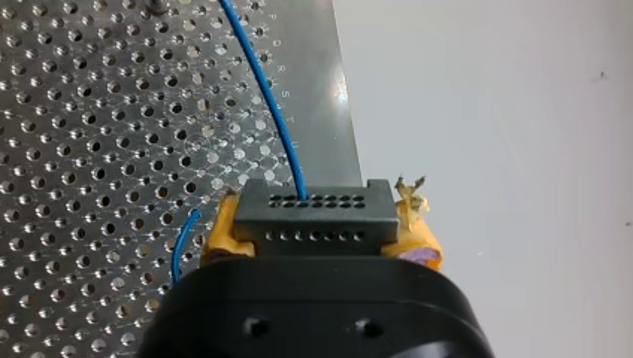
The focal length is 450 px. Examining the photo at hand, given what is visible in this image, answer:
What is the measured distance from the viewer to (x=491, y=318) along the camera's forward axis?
40.8 centimetres

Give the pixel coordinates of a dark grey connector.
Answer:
(314, 214)

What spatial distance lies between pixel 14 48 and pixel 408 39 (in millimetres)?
312

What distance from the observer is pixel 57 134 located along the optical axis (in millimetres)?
330

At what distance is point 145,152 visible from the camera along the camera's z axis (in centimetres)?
33.8

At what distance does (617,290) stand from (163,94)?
450 mm

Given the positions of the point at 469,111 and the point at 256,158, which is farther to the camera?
the point at 469,111

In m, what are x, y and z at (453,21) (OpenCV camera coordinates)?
(0.122, -0.154, 0.409)

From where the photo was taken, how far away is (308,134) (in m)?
0.365

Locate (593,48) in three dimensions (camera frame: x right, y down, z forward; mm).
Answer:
(266, -139, 436)

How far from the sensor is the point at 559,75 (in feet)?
1.403

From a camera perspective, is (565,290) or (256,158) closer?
(256,158)

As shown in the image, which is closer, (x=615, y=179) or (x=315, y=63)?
(x=315, y=63)

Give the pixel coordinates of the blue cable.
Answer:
(266, 90)

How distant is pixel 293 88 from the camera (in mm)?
365

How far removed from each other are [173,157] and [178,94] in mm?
48

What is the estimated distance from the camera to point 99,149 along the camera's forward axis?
332mm

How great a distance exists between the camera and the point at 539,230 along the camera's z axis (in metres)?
0.420

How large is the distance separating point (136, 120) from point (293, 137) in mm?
119
